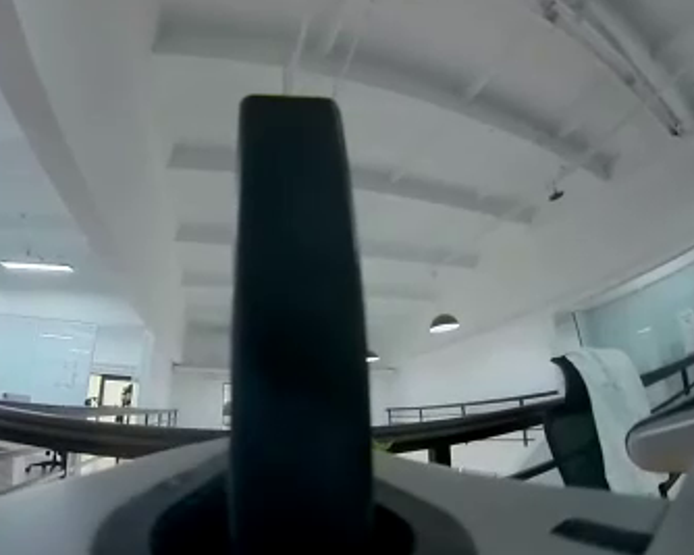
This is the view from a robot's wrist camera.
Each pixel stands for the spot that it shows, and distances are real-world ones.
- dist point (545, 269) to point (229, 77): 17.8 feet
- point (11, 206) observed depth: 9.0 feet
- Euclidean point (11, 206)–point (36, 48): 13.6 feet
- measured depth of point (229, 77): 7.7 feet
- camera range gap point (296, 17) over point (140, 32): 1.6 feet
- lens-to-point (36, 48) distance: 2.0 feet
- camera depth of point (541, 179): 13.7 feet
